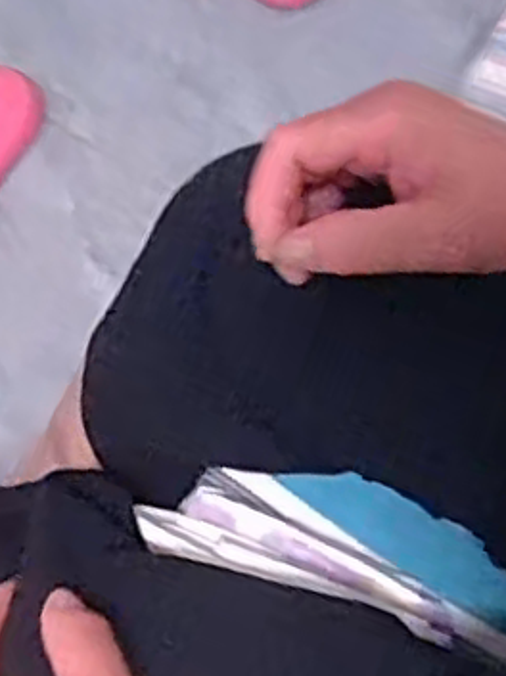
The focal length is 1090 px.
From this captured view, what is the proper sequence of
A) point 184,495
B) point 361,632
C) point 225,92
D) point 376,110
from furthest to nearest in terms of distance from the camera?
point 225,92 → point 184,495 → point 361,632 → point 376,110

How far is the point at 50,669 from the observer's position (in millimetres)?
348

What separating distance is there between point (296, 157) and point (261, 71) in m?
0.729

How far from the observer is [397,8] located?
1.101 metres

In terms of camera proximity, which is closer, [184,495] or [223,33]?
[184,495]

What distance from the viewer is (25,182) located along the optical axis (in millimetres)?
1058

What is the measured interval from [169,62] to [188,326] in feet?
2.093

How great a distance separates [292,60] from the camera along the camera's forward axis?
1.080 m

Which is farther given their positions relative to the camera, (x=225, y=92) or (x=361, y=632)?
(x=225, y=92)

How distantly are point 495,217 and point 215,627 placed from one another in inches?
6.98

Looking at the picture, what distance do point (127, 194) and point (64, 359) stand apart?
0.173 metres

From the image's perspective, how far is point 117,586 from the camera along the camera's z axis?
41.0 cm

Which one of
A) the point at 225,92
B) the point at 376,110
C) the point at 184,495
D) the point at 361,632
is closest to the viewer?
the point at 376,110

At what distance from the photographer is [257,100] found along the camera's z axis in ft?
3.515

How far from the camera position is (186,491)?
1.644ft

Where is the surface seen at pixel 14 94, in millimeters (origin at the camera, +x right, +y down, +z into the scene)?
(-235, -240, 1053)

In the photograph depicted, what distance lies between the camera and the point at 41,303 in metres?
1.026

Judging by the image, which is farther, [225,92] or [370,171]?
[225,92]

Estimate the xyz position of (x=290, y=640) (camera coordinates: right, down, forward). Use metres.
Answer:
(0.014, 0.110, 0.405)

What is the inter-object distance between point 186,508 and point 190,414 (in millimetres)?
42

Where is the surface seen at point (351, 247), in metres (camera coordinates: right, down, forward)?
(0.035, -0.032, 0.383)

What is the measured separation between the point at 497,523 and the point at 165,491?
15.1 centimetres

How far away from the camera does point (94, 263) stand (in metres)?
1.035
